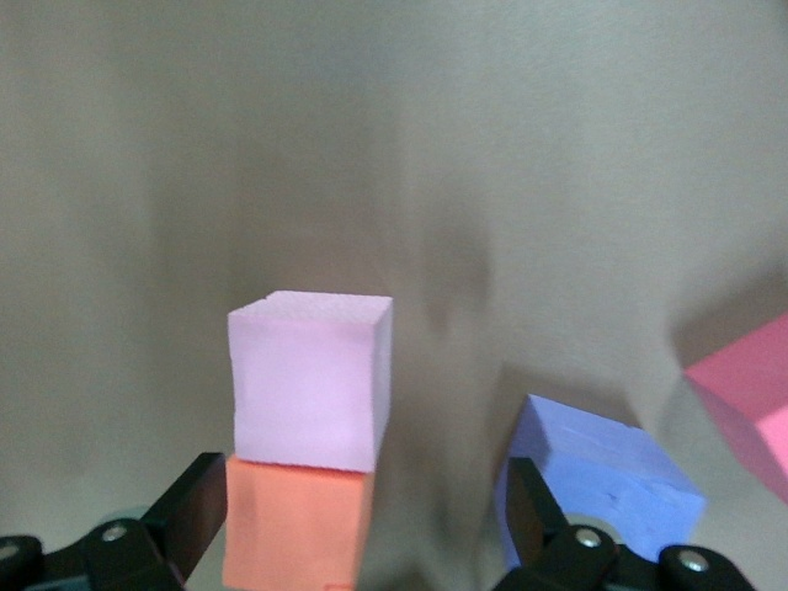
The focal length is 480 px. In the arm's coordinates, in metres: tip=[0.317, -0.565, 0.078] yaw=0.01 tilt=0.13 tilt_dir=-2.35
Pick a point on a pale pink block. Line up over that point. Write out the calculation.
Pale pink block: at (310, 353)
Spot straight below the gripper: (381, 431)
Gap right in the picture ~ -0.026 m
Gap up in the picture ~ 0.037 m
Picture right, in the arm's axes = (cos(yaw), sin(yaw)) = (cos(0.01), sin(0.01)) = (1.000, 0.010)
Picture up, in the arm's axes = (-sin(yaw), cos(yaw)) = (-0.010, 1.000)
Move = gap right * picture right + gap up * picture up = -0.026 * (1.000, 0.010) + 0.037 * (-0.010, 1.000) = (-0.026, 0.037) m
Goal = tip + move = (0.317, -0.565) + (-0.026, 0.037) = (0.291, -0.528) m
Length of the move = sqrt((-0.026)**2 + 0.037**2) = 0.045 m
Lined up before moving (within 0.02 m)? 0.045 >= 0.02, so no
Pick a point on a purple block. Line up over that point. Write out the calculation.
Purple block: at (606, 470)
Spot straight below the gripper: (381, 431)
Gap right in the picture ~ 0.089 m
Gap up in the picture ~ -0.009 m
Picture right, in the arm's axes = (cos(yaw), sin(yaw)) = (cos(0.01), sin(0.01)) = (1.000, 0.010)
Picture up, in the arm's axes = (-sin(yaw), cos(yaw)) = (-0.010, 1.000)
Move = gap right * picture right + gap up * picture up = 0.089 * (1.000, 0.010) + (-0.009) * (-0.010, 1.000) = (0.089, -0.008) m
Goal = tip + move = (0.317, -0.565) + (0.089, -0.008) = (0.406, -0.573) m
Length of the move = sqrt(0.089**2 + (-0.008)**2) = 0.089 m
Lined up before moving (within 0.02 m)? 0.089 >= 0.02, so no
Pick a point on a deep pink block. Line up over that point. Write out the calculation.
Deep pink block: at (740, 382)
Spot straight below the gripper: (381, 431)
Gap right in the picture ~ 0.151 m
Gap up in the picture ~ 0.018 m
Picture right, in the arm's axes = (cos(yaw), sin(yaw)) = (cos(0.01), sin(0.01)) = (1.000, 0.010)
Picture up, in the arm's axes = (-sin(yaw), cos(yaw)) = (-0.010, 1.000)
Move = gap right * picture right + gap up * picture up = 0.151 * (1.000, 0.010) + 0.018 * (-0.010, 1.000) = (0.151, 0.020) m
Goal = tip + move = (0.317, -0.565) + (0.151, 0.020) = (0.468, -0.545) m
Length of the move = sqrt(0.151**2 + 0.020**2) = 0.152 m
Lined up before moving (within 0.02 m)? 0.152 >= 0.02, so no
